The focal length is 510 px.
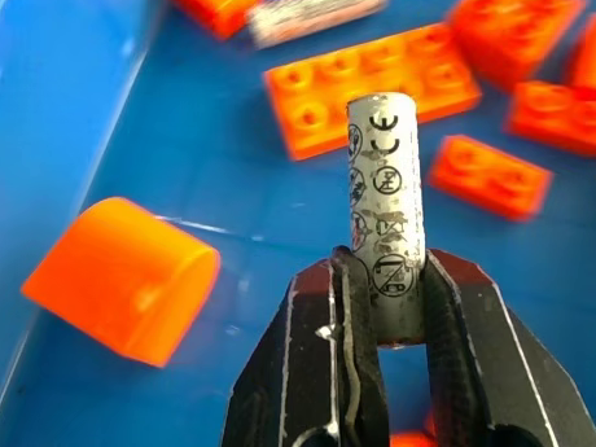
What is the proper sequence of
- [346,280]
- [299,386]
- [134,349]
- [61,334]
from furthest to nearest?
1. [61,334]
2. [134,349]
3. [346,280]
4. [299,386]

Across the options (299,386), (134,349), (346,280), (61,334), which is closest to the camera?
(299,386)

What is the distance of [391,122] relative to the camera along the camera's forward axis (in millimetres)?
93

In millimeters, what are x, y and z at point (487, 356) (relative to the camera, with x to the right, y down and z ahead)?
(24, 17, 64)

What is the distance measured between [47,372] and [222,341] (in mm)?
50

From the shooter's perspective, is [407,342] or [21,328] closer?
[407,342]

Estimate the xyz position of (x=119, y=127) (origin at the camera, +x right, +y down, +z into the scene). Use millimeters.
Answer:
(-59, -32, 174)

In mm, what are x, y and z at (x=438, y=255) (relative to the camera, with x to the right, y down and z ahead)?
(26, 6, 91)

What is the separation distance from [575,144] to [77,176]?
0.508 feet

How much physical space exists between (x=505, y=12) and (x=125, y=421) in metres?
0.167

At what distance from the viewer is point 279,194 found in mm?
162

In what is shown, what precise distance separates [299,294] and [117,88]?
0.404 ft

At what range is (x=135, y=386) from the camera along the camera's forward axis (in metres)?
0.146

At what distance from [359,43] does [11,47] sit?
0.107 m

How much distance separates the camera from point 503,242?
0.150m

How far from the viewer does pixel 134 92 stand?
178 mm

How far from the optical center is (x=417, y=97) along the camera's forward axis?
0.160 m

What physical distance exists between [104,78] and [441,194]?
111mm

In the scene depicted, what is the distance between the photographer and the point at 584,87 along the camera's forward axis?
0.504ft

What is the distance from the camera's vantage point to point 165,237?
133 millimetres

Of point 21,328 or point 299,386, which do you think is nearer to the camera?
point 299,386

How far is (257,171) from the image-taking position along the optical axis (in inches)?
6.52

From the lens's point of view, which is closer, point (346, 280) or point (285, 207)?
point (346, 280)
